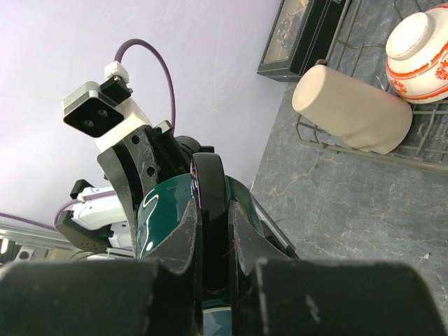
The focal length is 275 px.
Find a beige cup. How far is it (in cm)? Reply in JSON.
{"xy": [350, 109], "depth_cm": 31.6}
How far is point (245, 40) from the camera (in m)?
0.789
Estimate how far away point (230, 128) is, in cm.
84.6
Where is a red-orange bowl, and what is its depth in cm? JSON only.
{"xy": [420, 49], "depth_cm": 28.8}
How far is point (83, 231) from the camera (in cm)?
47.2
